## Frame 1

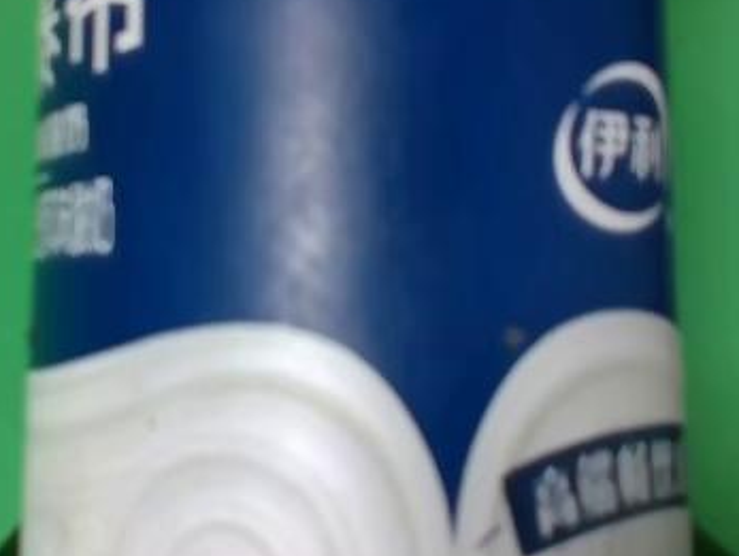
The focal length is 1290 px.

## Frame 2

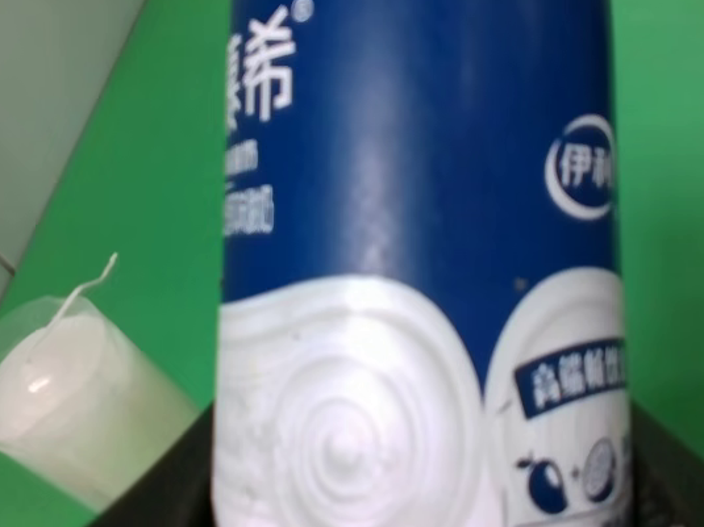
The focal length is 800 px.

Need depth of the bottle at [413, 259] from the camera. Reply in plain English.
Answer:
The depth of the bottle at [413, 259] is 2.9 inches.
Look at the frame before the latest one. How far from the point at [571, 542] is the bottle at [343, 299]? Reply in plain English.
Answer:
Measured point to point, the bottle at [343, 299] and the point at [571, 542] are 0.8 inches apart.
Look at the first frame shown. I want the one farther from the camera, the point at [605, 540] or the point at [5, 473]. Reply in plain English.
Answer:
Checking the point at [605, 540] against the point at [5, 473], the farther from the camera turns out to be the point at [5, 473].
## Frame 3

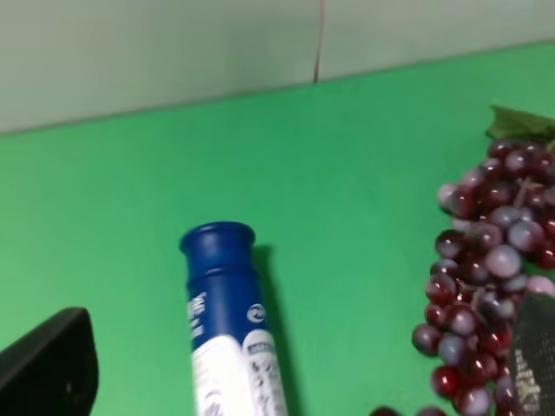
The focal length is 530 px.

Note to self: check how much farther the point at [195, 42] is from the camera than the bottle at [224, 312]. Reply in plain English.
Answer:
The camera's distance to the point at [195, 42] is greater than its distance to the bottle at [224, 312] by 6.9 inches.
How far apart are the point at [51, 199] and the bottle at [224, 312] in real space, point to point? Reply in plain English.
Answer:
The distance from the point at [51, 199] to the bottle at [224, 312] is 7.8 inches.
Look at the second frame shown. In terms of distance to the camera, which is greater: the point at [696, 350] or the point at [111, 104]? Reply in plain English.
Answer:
Out of the point at [696, 350] and the point at [111, 104], the one further from the camera is the point at [111, 104].
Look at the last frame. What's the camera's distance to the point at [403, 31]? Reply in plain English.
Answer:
The depth of the point at [403, 31] is 20.0 inches.
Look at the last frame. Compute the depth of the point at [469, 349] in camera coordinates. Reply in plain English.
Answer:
From where the picture was taken, the point at [469, 349] is about 11.8 inches away.
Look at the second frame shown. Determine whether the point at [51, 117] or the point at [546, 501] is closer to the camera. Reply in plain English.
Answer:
When the point at [51, 117] and the point at [546, 501] are compared by distance to the camera, the closer is the point at [546, 501].
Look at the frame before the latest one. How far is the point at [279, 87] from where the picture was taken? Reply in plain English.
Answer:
Seen from the camera, the point at [279, 87] lies at a depth of 3.1 inches.
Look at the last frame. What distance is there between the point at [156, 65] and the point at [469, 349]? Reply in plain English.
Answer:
The distance separating the point at [156, 65] and the point at [469, 349] is roughly 14.1 inches.
